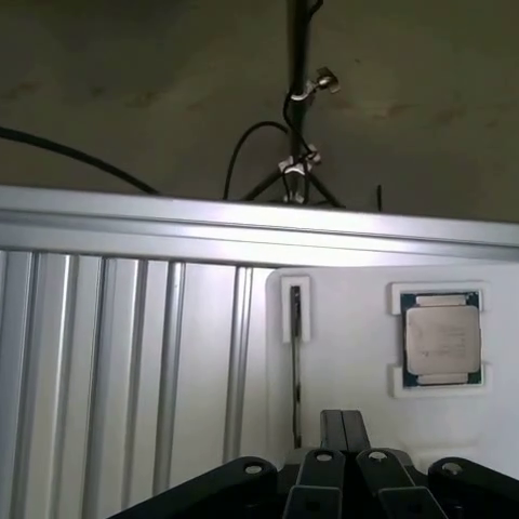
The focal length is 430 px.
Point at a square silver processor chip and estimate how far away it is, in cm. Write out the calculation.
Pixel: (442, 334)
Edges: (405, 341), (479, 339)
Size in the image = √((479 - 405)² + (341 - 339)²) = 74 px
True size ≈ 4.2 cm
Distance from the camera = focal length × true size / size in the image = 430 × 4.2 / 74 = 24.4 cm
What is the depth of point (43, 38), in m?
1.103
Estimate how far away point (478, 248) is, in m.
0.264
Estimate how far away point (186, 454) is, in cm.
24.9
